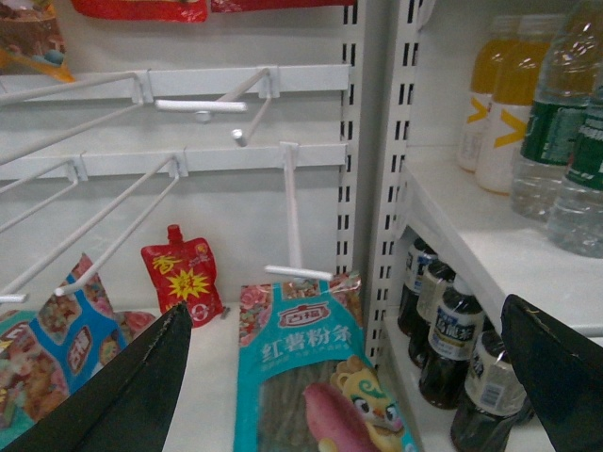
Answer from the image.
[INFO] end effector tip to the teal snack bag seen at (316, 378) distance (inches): 14.8
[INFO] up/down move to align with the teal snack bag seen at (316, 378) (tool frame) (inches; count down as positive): 11.9
